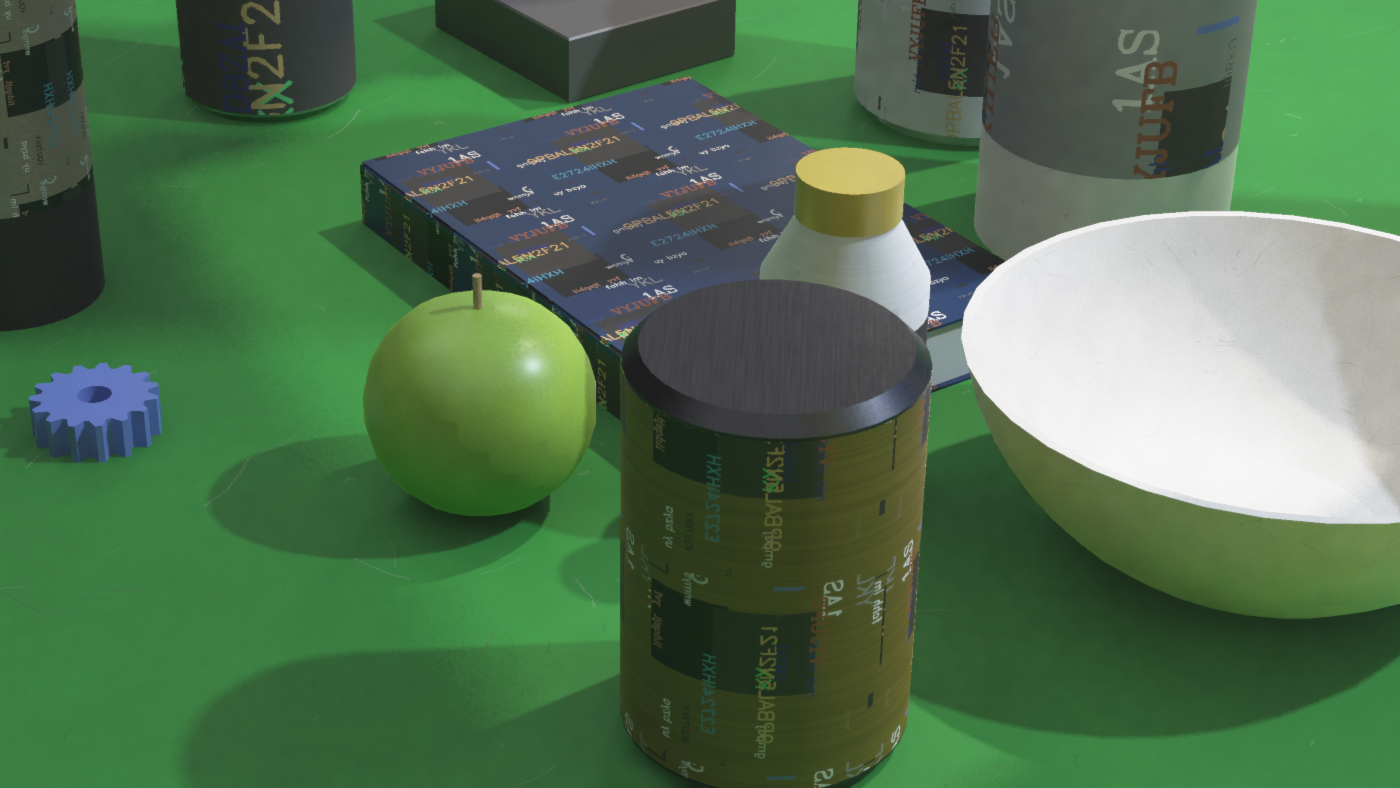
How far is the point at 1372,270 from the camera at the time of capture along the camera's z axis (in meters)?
0.795

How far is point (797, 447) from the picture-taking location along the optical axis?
59.8 centimetres

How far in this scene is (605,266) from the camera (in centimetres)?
84.8

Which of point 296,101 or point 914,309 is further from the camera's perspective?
point 296,101

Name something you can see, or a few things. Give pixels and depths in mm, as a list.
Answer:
- bowl (1207,403): 801 mm
- can (770,532): 609 mm

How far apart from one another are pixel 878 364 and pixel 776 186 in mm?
290

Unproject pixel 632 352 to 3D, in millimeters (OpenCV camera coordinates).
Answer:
(-16, -10, 624)

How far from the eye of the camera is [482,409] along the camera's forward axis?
0.724 meters

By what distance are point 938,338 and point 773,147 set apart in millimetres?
136

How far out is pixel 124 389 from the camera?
0.796m

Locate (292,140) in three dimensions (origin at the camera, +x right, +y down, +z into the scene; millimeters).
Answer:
(-151, -94, 983)

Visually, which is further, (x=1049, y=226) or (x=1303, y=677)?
(x=1049, y=226)

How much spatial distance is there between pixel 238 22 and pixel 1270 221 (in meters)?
0.391

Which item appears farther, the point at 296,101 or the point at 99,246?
the point at 296,101

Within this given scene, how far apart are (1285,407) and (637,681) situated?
25.0 centimetres

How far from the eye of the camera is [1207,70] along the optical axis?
860mm

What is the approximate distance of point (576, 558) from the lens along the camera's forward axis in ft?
2.440

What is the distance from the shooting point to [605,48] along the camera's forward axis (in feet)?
3.333
